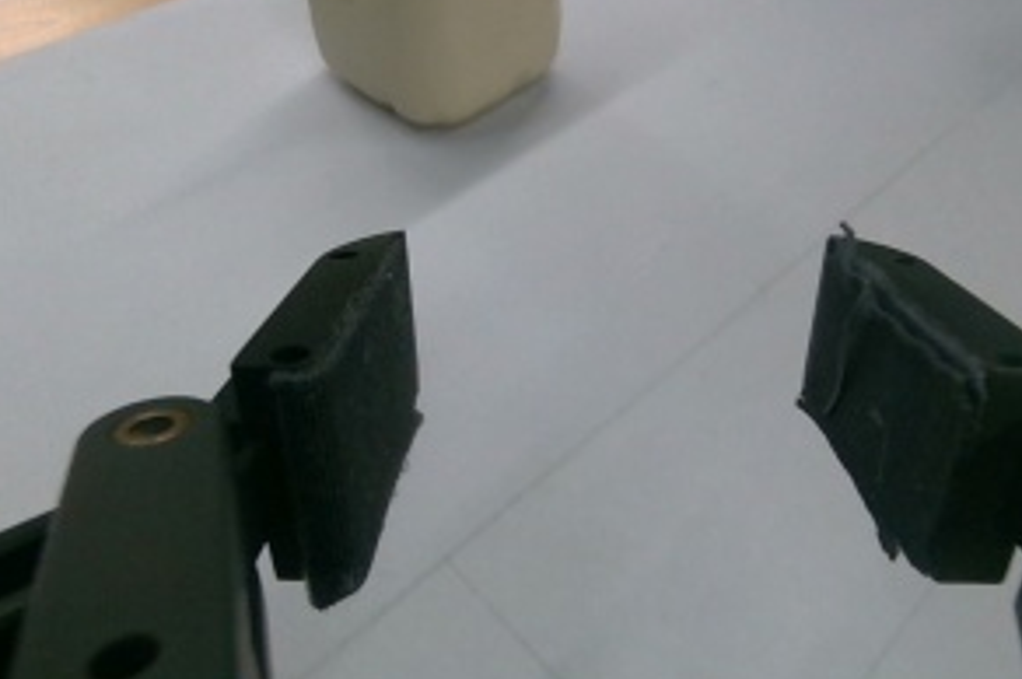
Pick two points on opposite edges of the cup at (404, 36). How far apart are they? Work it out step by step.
Physical size ≈ 9.4 cm
Edges: (316, 36), (558, 36)
Size in pixels = 558 - 316 = 242 px
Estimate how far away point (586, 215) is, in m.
0.274
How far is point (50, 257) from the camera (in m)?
0.250
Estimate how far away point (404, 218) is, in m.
0.269
